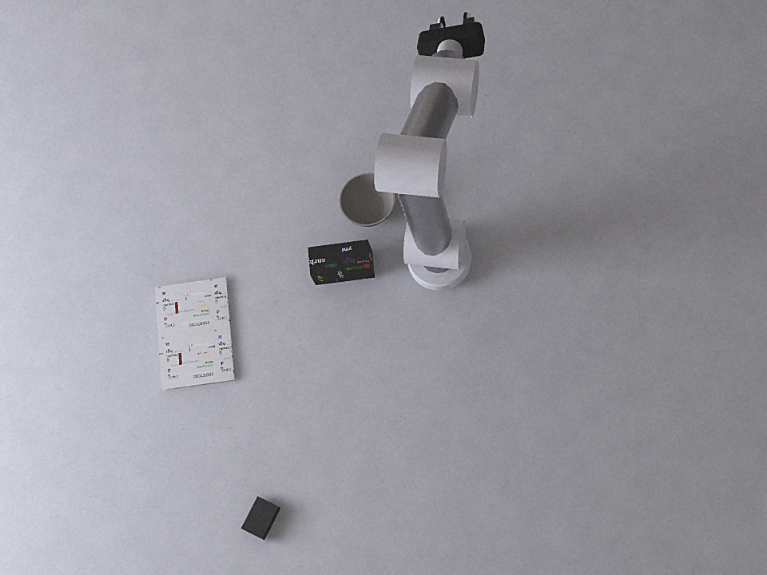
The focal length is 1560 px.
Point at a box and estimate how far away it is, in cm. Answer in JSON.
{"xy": [341, 262], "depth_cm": 323.1}
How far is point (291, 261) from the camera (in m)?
3.323
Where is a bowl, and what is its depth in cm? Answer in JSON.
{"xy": [365, 201], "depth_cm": 333.9}
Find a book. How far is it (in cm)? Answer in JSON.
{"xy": [194, 334], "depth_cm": 329.2}
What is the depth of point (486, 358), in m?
3.210
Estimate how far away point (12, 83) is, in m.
3.528
